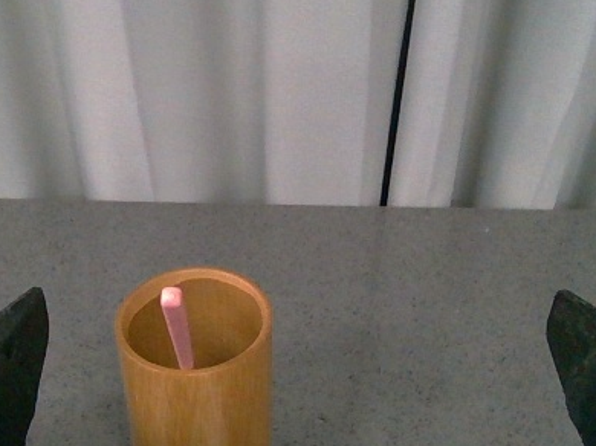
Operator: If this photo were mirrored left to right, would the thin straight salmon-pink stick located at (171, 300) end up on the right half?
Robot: yes
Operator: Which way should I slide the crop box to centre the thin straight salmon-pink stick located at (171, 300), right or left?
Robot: left
